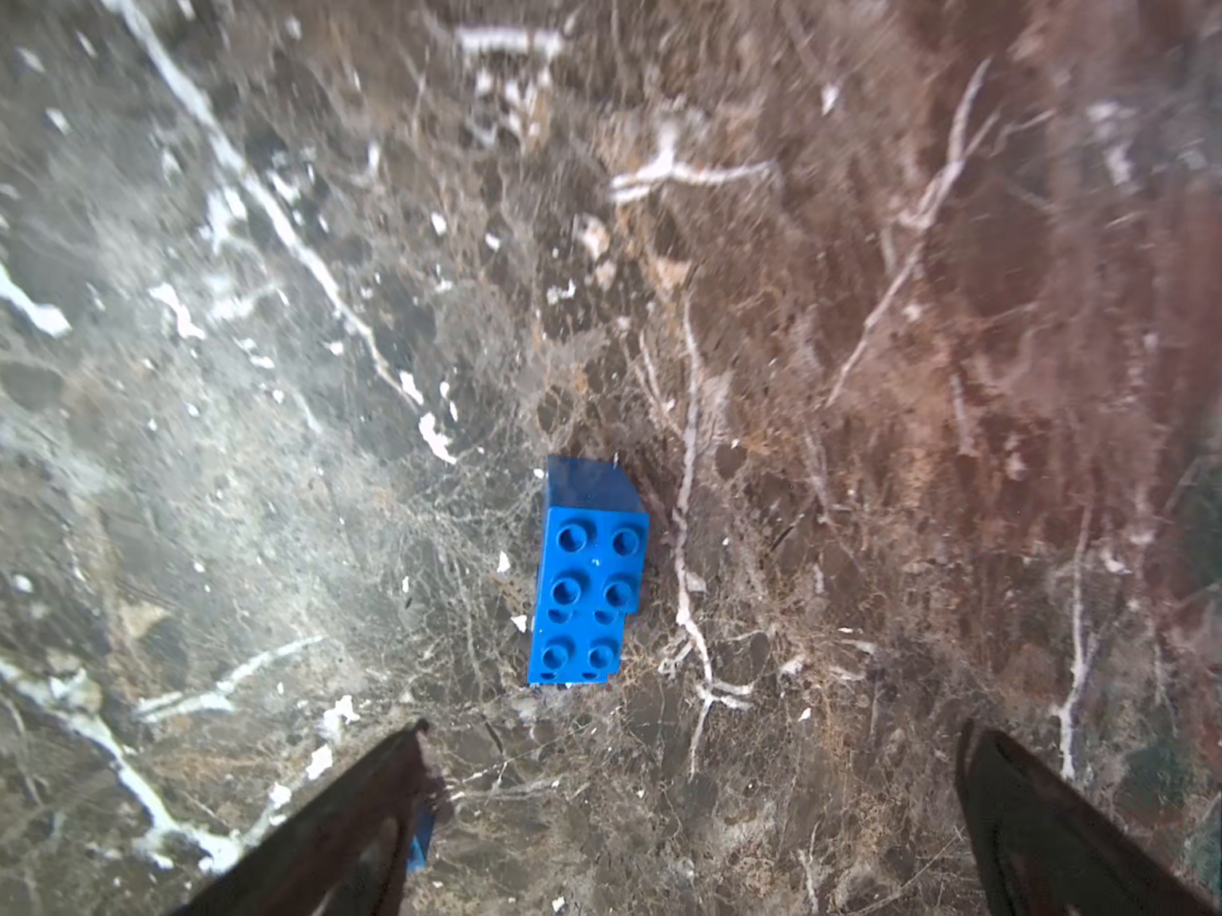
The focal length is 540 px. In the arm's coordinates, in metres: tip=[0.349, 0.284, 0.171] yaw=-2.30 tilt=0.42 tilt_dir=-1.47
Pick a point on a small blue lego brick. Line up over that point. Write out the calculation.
Small blue lego brick: at (595, 515)
Spot straight below the gripper: (622, 576)
Offset right in the image: about -0.008 m
Offset up in the image: about 0.020 m
Image right, in the arm's axes = (cos(yaw), sin(yaw)) = (cos(-2.30), sin(-2.30)) = (-0.666, -0.746)
Image up, in the arm's axes = (-sin(yaw), cos(yaw)) = (0.746, -0.666)
Move = offset right * image right + offset up * image up = -0.008 * (-0.666, -0.746) + 0.020 * (0.746, -0.666) = (0.020, -0.007) m
New position = tip + move = (0.349, 0.284) + (0.020, -0.007) = (0.369, 0.277) m
Length of the move = sqrt(0.020^2 + (-0.007)^2) = 0.021 m
Lined up before the move (within 0.02 m)? 0.021 >= 0.02, so no
